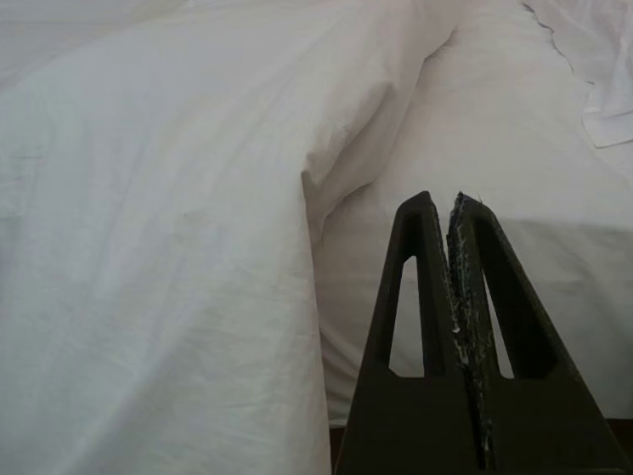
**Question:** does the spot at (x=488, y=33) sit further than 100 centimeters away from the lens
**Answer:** no

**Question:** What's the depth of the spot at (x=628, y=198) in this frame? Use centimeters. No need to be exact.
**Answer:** The z-distance from the camera to the spot at (x=628, y=198) is 43 centimeters.

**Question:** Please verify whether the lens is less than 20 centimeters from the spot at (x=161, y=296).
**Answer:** no

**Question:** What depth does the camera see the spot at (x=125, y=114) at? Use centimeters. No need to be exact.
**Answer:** Along the camera's viewing axis, the spot at (x=125, y=114) is 44 centimeters out.

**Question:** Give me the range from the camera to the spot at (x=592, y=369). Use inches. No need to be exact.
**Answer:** Looking through the camera, the spot at (x=592, y=369) is about 19 inches away.

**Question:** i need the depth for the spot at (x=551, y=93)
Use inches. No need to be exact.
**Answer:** The spot at (x=551, y=93) has a depth from the camera of 23 inches.

